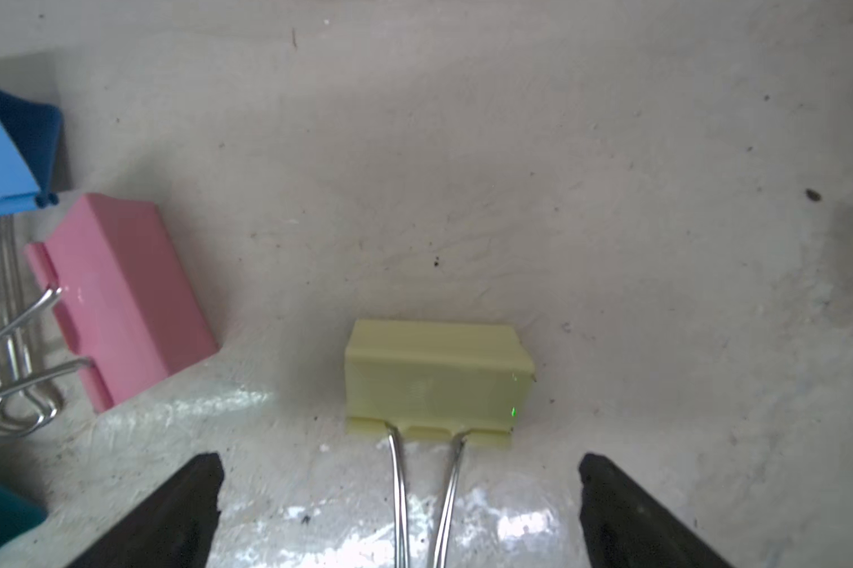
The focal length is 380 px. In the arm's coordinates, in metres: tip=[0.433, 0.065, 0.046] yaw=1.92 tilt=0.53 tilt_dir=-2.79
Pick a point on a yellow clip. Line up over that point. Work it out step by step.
Yellow clip: pixel (436, 376)
Where the gripper would land: (402, 438)
Gap right in the picture: about 0.009 m
Gap up in the picture: about 0.023 m
Picture right, in the arm's axes = (cos(yaw), sin(yaw)) = (cos(1.92), sin(1.92)) = (-0.342, 0.940)
Picture up, in the arm's axes = (-sin(yaw), cos(yaw)) = (-0.940, -0.342)
Move = gap right * picture right + gap up * picture up = 0.009 * (-0.342, 0.940) + 0.023 * (-0.940, -0.342) = (-0.025, 0.001) m
Goal = tip + move = (0.433, 0.065) + (-0.025, 0.001) = (0.408, 0.066) m
Length of the move = sqrt((-0.025)^2 + 0.001^2) = 0.025 m
Already lined up (within 0.02 m)? 0.025 >= 0.02, so no
